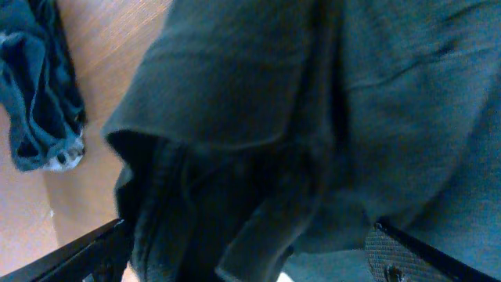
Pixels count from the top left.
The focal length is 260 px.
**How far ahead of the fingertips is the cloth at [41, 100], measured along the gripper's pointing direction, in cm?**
29.6 centimeters.

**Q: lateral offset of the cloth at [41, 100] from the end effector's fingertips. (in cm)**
Left by 31.5 centimeters.

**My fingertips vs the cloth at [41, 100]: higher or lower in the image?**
Lower.

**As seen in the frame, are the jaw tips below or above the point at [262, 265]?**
Above.

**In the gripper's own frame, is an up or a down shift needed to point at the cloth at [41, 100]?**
Down.

